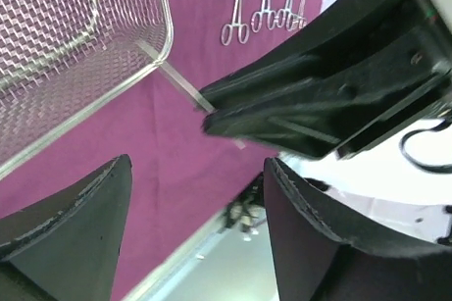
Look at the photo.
<question>Check the distance from my fingertips to the cloth at 188,173. Report lengths in centimetres. No need to be exact. Return JSON.</question>
<answer>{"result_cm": 38}</answer>
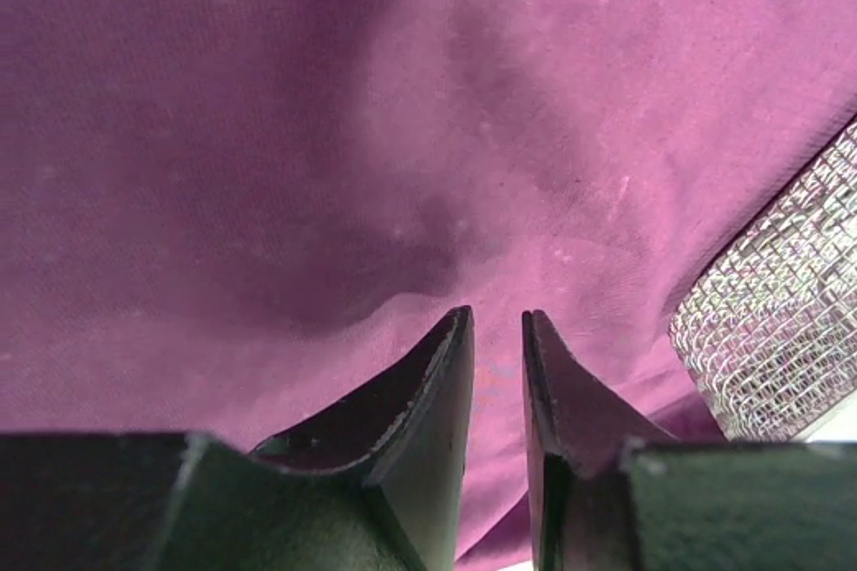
<question>Check the distance from my fingertips to the cloth at 337,92. Report lengths in centimetres. No need to be exact. Return JSON.</question>
<answer>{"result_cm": 7}</answer>
